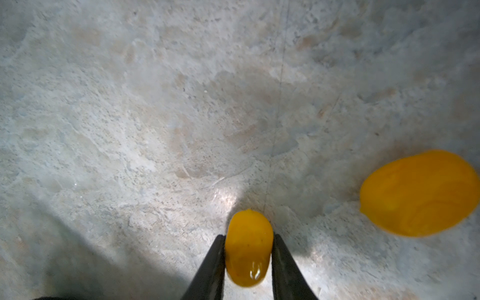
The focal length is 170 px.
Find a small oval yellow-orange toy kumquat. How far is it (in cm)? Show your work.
Position in the image: (249, 241)
Opposite edges: (225, 243), (270, 252)
Size in the image = √((270 − 225)² + (252 − 243)²) = 46 px
Actual size ≈ 2.2 cm
Depth = focal length × actual size ÷ size in the image = 170 × 2.2 ÷ 46 = 8.1 cm
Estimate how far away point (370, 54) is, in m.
0.072
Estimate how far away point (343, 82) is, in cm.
7.5
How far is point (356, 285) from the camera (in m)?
0.091
